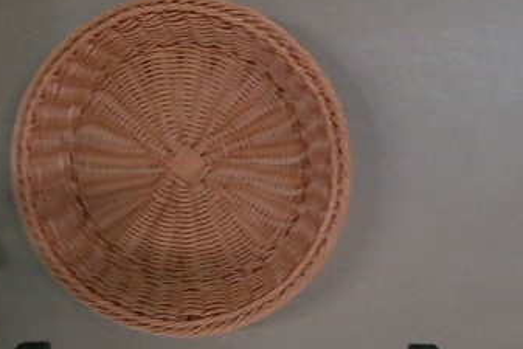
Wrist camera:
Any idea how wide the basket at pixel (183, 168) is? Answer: about 290 mm
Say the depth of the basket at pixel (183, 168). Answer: about 554 mm
